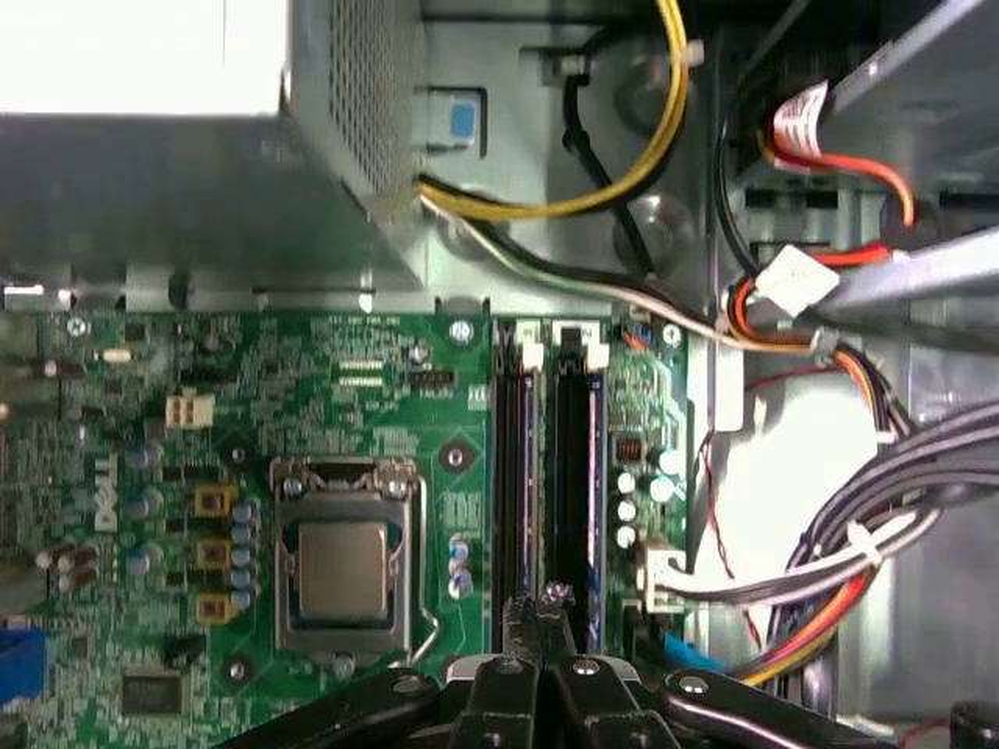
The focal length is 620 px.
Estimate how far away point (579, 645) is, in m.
0.20
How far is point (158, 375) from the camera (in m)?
0.21
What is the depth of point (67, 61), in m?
0.07
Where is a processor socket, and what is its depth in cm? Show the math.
Pixel: (341, 567)
Endpoints: (342, 521), (342, 623)
Apparent size = 623 - 521 = 102 px
Physical size ≈ 3.4 cm
Depth = focal length × physical size / apparent size = 620 × 3.4 / 102 = 20.7 cm
